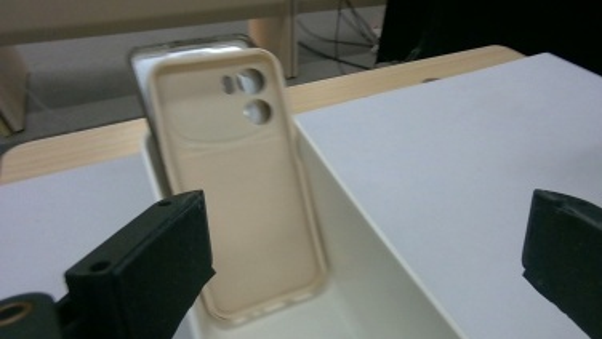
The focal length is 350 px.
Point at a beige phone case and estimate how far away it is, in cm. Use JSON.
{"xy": [234, 200], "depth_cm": 23.9}
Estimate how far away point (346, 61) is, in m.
2.004
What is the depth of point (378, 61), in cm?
169.6
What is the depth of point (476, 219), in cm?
31.8
